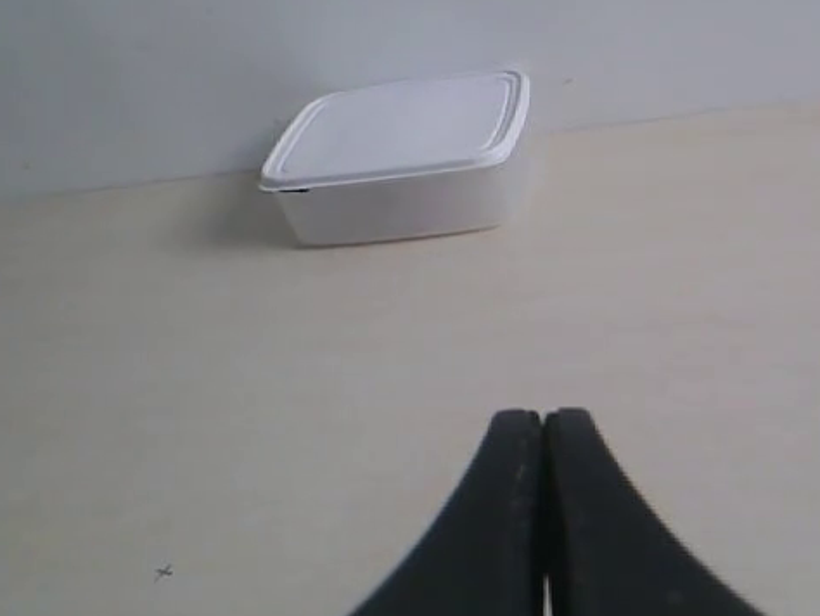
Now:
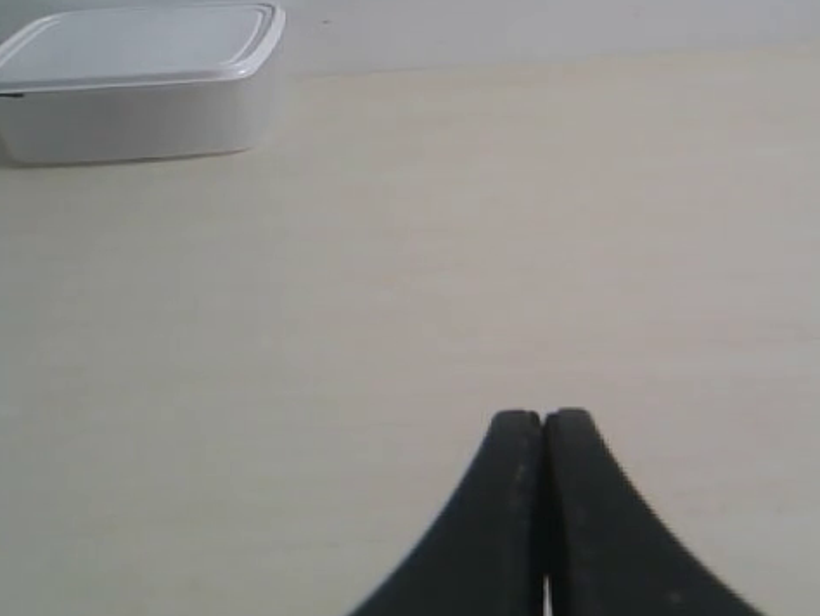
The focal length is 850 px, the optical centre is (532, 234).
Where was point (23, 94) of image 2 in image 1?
[307, 189]
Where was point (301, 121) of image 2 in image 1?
[550, 190]
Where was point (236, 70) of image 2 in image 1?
[491, 155]
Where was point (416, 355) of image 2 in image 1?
[693, 480]
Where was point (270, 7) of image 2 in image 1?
[516, 76]
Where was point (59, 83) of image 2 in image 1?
[338, 177]
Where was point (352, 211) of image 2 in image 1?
[610, 299]
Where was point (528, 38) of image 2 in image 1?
[776, 80]
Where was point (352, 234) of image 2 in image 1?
[612, 326]
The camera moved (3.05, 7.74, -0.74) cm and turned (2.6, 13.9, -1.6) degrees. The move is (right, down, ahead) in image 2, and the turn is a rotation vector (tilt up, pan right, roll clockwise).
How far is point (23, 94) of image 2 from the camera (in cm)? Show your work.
Match in image 1: (307, 189)
Lens distortion: small
Without the rotation = (307, 189) rotated by (-2.6, -13.9, 1.6) degrees = (68, 215)
Shift in y = 215 - 94 = 121 px
Pixels from centre = 215 - 234 = -19 px
Depth = (focal length * move down - pixels from centre * move ahead) / shift = (850 * 7.74 - (-19) * (-0.74)) / 121 = (6579 - 14.06) / 121 = 6564.94 / 121 = 54.3 cm
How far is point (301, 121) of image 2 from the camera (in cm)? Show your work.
Match in image 1: (550, 190)
Lens distortion: small
Without the rotation = (550, 190) rotated by (-2.6, -13.9, 1.6) degrees = (341, 226)
Shift in y = 226 - 121 = 105 px
Pixels from centre = 226 - 234 = -8 px
Depth = (focal length * move down - pixels from centre * move ahead) / shift = (850 * 7.74 - (-8) * (-0.74)) / 105 = (6579 - 5.92) / 105 = 6573.08 / 105 = 62.6 cm
